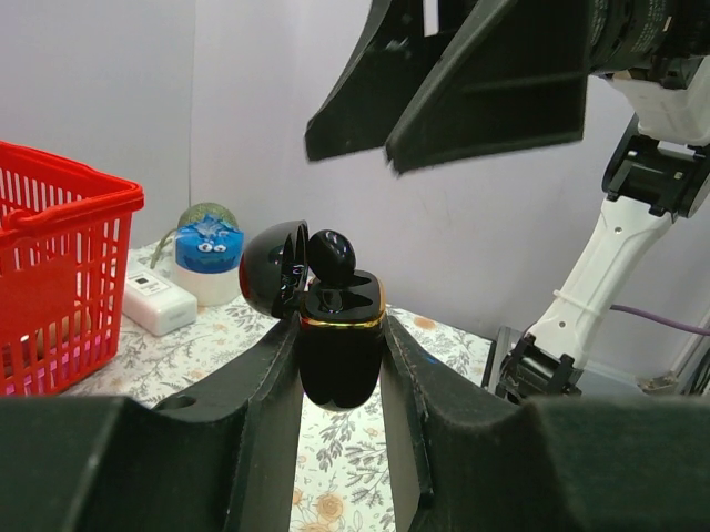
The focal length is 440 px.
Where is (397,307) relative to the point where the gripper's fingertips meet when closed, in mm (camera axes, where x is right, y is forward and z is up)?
(103, 711, -56)

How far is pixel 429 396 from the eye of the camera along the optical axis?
0.078 metres

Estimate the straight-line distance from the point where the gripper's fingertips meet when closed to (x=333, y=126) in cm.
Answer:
9.3

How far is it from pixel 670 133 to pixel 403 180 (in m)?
0.451

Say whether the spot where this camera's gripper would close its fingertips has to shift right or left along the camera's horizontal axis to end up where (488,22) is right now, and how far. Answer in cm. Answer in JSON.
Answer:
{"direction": "right", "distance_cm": 4.8}

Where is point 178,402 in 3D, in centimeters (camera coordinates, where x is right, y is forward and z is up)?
(-2.8, 7.3, -2.2)

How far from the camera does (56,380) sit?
19.56 inches

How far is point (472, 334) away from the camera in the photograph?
860 mm

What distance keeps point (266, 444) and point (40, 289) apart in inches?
18.02

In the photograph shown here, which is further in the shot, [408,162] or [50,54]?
[50,54]

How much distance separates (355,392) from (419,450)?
0.062 metres

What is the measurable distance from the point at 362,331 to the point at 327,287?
2.0 centimetres

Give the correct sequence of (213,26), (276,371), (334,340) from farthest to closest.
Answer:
(213,26) > (334,340) > (276,371)

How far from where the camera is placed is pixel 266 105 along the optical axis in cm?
86.4

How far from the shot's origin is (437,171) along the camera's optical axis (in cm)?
77.6

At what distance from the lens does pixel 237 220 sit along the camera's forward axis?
99.2 centimetres

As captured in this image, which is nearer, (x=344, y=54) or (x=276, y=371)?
(x=276, y=371)

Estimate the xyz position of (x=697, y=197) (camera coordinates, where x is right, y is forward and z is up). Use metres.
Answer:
(0.361, 0.442, 0.074)

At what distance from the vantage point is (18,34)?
1.999 ft

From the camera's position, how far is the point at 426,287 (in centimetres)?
86.3

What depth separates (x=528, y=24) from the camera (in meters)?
0.153

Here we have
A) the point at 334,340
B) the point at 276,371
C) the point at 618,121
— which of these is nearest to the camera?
the point at 276,371

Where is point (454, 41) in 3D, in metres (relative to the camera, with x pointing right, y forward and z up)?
(0.037, 0.150, 0.079)

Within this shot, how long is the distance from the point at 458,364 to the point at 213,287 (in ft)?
1.393

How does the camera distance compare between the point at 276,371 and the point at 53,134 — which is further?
the point at 53,134

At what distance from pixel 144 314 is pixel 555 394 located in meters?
0.558

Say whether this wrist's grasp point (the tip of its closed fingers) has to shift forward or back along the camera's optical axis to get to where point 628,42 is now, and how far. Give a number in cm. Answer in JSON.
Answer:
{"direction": "forward", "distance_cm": 7.0}
